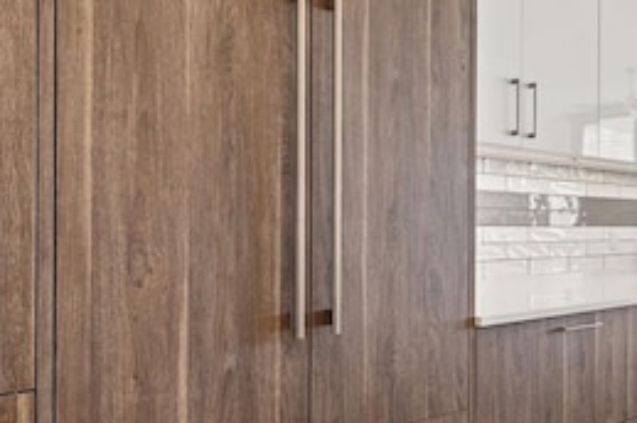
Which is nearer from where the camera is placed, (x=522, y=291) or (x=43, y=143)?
(x=43, y=143)

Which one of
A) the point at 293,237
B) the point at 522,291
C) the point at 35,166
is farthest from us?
the point at 522,291

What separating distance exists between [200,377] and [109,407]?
18 cm

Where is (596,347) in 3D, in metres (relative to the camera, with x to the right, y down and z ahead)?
(0.94, 0.46, 2.27)

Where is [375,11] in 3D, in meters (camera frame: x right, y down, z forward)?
(0.15, -0.50, 1.80)

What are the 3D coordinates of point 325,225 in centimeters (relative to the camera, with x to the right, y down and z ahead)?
(3, 3, 170)

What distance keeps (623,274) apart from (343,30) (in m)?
2.16

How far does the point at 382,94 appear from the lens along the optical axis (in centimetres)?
180

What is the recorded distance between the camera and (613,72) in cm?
277

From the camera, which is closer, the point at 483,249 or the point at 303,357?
the point at 303,357

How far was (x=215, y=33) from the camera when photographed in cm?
158

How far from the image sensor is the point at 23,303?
1399mm

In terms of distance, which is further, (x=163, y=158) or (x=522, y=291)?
(x=522, y=291)

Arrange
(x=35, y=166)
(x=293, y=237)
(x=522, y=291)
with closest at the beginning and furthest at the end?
(x=35, y=166) → (x=293, y=237) → (x=522, y=291)

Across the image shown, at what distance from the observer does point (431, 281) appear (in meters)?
1.88

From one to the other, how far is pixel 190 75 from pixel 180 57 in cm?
4

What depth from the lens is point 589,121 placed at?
2685 millimetres

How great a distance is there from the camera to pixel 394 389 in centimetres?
181

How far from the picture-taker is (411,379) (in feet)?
6.04

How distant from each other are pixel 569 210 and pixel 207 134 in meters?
2.05

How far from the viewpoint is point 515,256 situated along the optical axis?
2.88 meters

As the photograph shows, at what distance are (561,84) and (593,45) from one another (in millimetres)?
267

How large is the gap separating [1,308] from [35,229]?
15 centimetres
